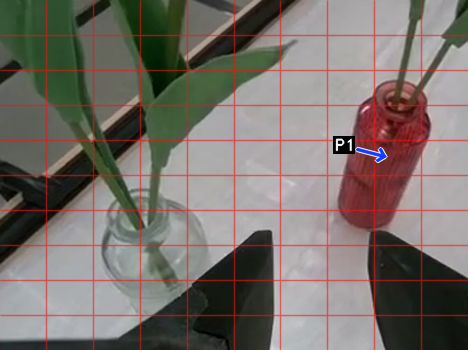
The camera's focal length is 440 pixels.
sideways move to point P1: Right 2 in.
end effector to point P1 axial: 7 in.
